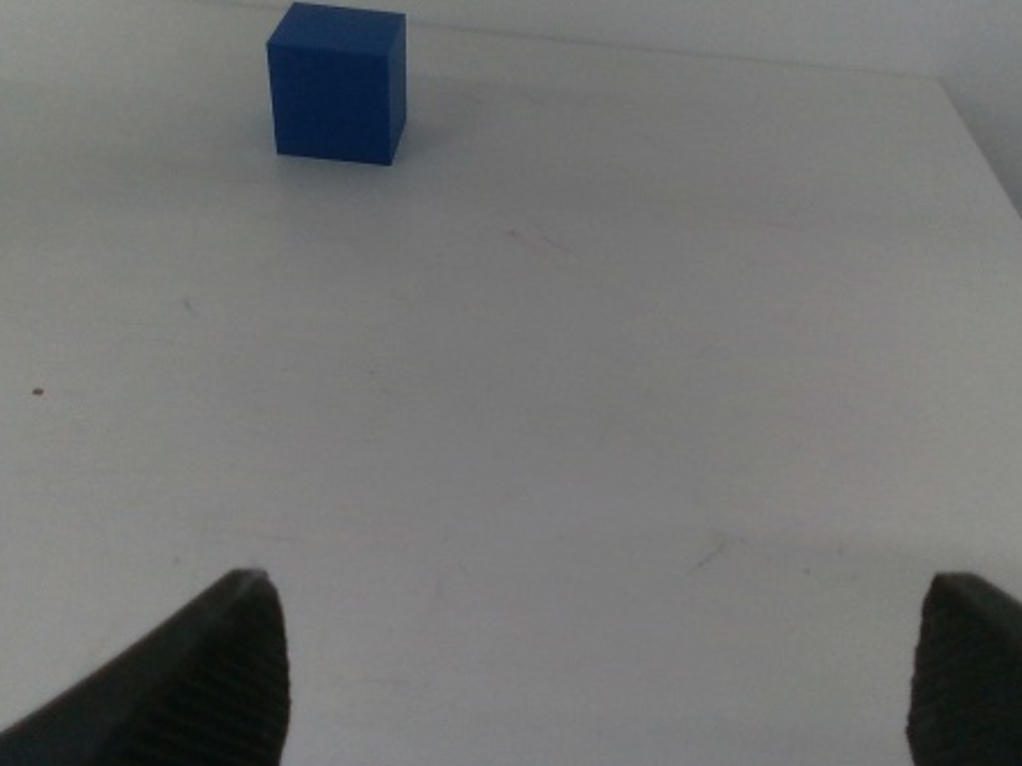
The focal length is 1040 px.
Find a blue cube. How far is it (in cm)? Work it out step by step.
Location: (335, 84)
Endpoints: (335, 8), (335, 160)
Span in pixels = 160 - 8 = 152 px
True span ≈ 6.6 cm
Depth = focal length · true span / span in pixels = 1040 · 6.6 / 152 = 45.2 cm
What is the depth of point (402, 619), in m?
0.280
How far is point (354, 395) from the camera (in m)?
0.349
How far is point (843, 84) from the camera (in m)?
0.608
